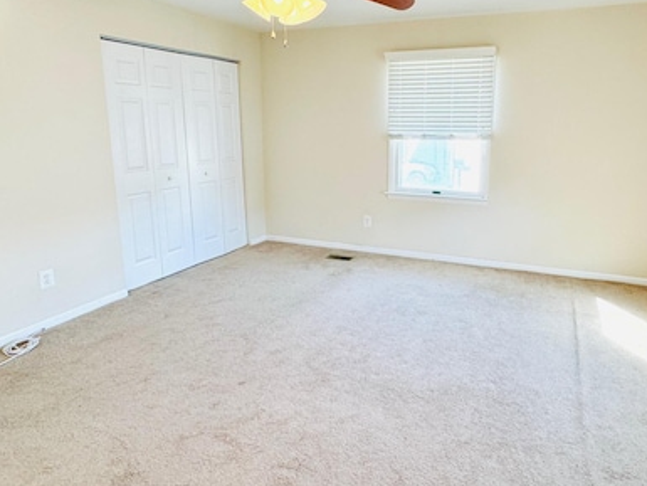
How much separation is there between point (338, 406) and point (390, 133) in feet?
8.86

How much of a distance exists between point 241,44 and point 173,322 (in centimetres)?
282

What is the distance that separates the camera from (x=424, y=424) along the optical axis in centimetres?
203

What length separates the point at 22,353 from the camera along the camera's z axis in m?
2.99

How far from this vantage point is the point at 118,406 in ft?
7.86

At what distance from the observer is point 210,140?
428 cm

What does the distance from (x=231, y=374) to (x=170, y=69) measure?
8.76 ft

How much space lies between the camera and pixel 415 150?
158 inches

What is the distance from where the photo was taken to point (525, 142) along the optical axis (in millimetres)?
3412

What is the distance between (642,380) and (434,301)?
4.83 feet

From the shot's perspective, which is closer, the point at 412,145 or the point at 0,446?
the point at 0,446

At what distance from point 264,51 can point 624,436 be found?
14.9 ft

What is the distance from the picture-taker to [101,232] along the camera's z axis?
3548 millimetres

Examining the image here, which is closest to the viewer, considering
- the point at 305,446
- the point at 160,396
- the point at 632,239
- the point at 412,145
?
the point at 305,446

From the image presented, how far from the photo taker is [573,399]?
2061mm

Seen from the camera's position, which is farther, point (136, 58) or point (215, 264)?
point (215, 264)

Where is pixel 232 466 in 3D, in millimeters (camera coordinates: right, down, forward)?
(-334, 892, 1933)

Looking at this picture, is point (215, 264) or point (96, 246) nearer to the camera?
point (96, 246)

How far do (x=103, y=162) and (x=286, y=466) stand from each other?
104 inches

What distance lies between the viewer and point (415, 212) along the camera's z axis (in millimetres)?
4157

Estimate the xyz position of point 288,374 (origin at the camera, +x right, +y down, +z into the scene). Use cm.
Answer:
(-16, 71, 252)

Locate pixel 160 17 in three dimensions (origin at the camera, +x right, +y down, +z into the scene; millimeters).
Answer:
(-1312, -1896, 3539)

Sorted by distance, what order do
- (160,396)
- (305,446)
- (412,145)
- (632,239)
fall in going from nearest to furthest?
(305,446) < (160,396) < (632,239) < (412,145)
